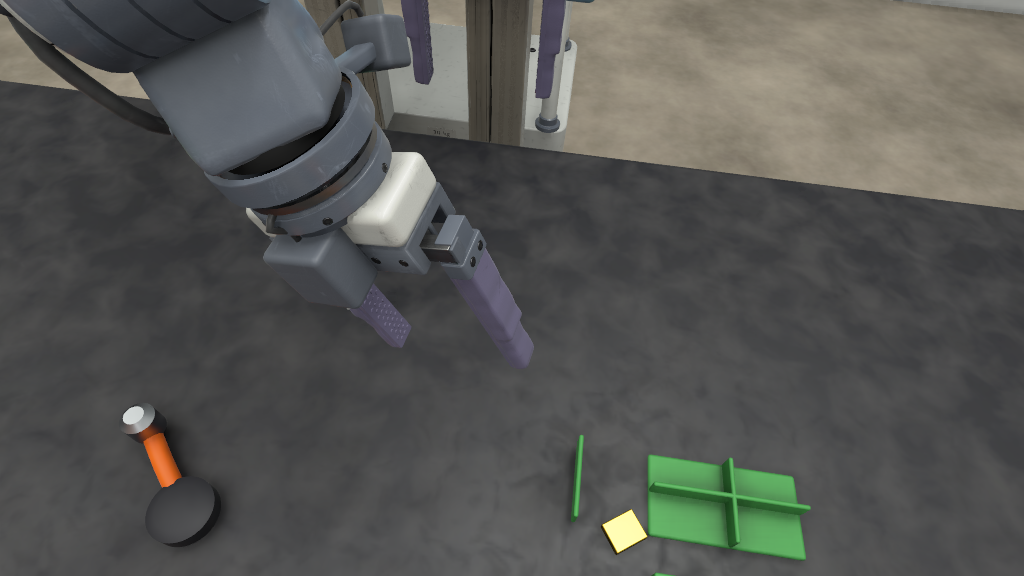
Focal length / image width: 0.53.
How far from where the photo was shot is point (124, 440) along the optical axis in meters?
0.50

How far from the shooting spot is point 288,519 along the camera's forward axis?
0.46m

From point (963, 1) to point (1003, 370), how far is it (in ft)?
10.52

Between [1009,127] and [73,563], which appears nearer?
[73,563]

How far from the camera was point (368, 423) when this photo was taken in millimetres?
515

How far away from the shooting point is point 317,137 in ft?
0.66

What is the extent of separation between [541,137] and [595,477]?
2.674 ft

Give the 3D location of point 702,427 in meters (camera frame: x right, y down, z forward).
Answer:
(0.180, 0.132, 0.526)

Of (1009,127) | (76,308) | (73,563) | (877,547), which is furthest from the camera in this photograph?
(1009,127)

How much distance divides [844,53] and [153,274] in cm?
288.3

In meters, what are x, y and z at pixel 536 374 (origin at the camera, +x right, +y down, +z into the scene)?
(0.024, 0.086, 0.551)

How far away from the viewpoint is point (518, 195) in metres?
0.70

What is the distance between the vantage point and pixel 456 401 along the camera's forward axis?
1.742ft

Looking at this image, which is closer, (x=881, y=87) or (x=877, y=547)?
(x=877, y=547)

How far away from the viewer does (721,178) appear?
732 millimetres

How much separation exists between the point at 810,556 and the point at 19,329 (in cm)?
76.8

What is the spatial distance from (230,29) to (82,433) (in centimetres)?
48.5

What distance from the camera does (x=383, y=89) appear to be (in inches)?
39.91

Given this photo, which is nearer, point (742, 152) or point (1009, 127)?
point (742, 152)

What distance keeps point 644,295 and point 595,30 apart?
2.28m

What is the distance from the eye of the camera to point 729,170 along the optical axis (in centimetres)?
201.6

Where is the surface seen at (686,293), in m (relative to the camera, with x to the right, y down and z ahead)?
(0.194, 0.006, 0.618)

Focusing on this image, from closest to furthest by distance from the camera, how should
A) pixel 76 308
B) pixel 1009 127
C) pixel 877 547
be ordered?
pixel 877 547 < pixel 76 308 < pixel 1009 127
